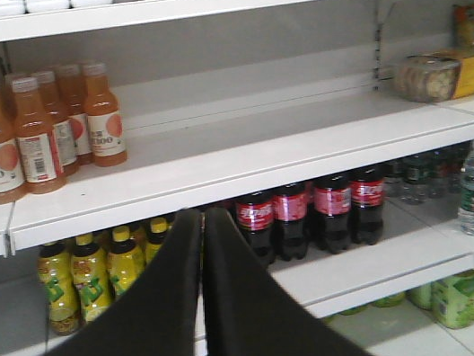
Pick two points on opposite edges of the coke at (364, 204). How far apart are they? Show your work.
Physical span ≈ 6.9 cm
Opposite edges: (352, 204), (383, 205)
Span in the image = √((383 − 352)² + (205 − 204)²) = 31 px
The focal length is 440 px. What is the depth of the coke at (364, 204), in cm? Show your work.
Distance from the camera = focal length × physical span ÷ span in the image = 440 × 6.9 ÷ 31 = 97.9 cm
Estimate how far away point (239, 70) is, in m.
1.049
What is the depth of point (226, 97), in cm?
105.8
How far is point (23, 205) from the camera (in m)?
0.725
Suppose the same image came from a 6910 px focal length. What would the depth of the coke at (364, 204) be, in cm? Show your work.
Distance from the camera = focal length × physical span ÷ span in the image = 6910 × 6.9 ÷ 31 = 1538.0 cm
